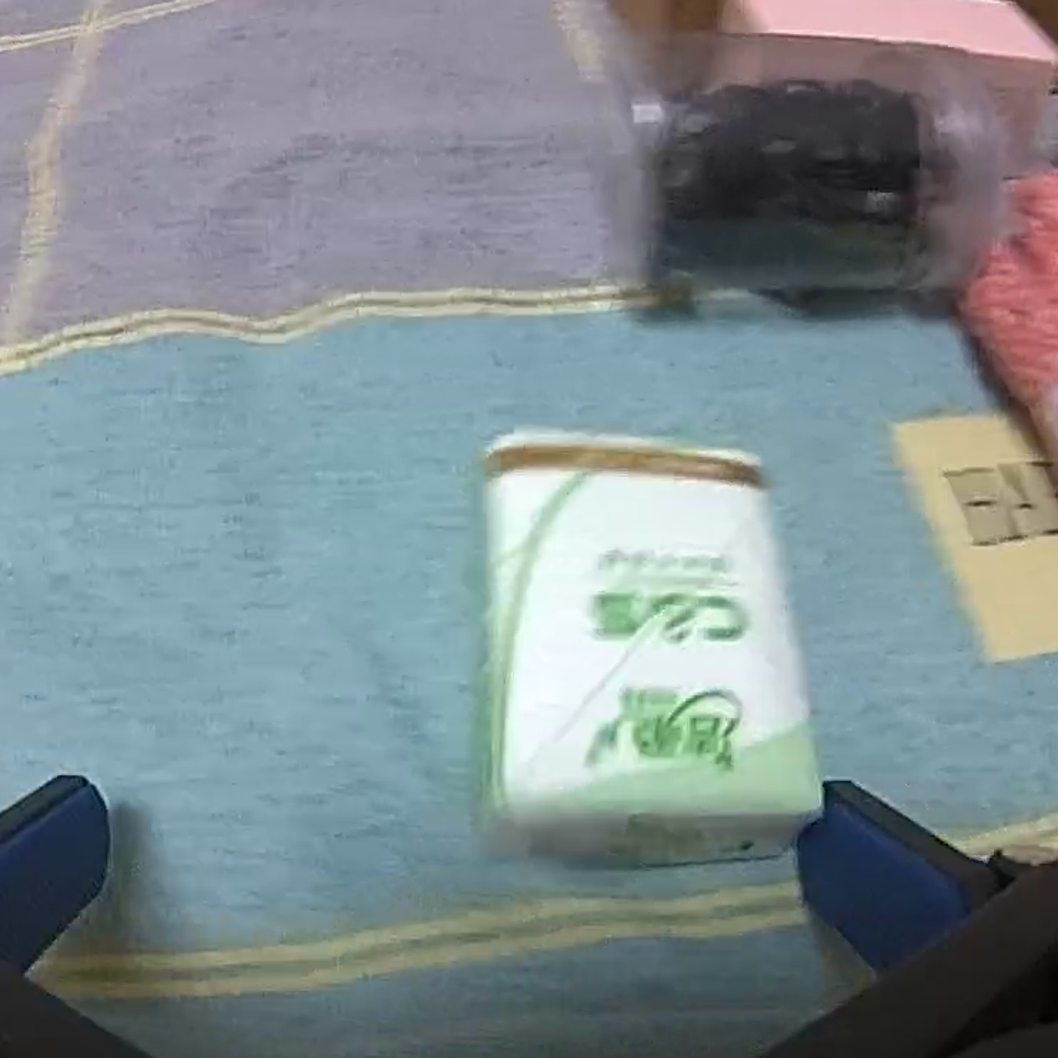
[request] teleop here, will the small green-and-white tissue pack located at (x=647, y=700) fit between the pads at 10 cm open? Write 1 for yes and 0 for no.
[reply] 1
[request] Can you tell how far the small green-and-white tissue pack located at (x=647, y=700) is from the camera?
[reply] 14.0 cm
